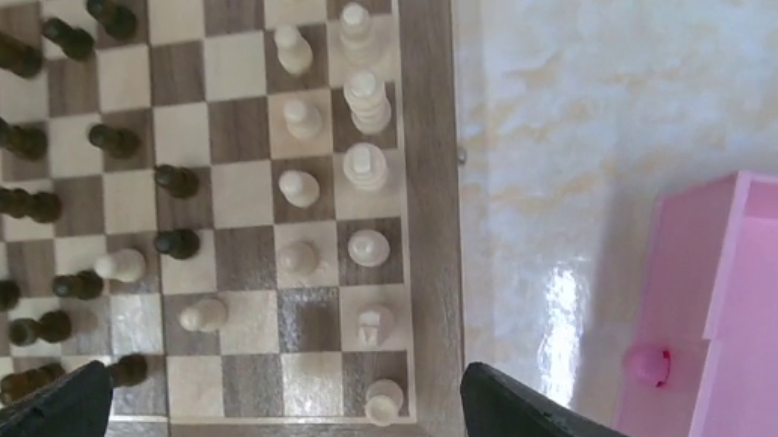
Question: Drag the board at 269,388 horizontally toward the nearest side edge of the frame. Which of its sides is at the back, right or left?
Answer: right

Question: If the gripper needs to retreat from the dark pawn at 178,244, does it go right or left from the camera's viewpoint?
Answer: right

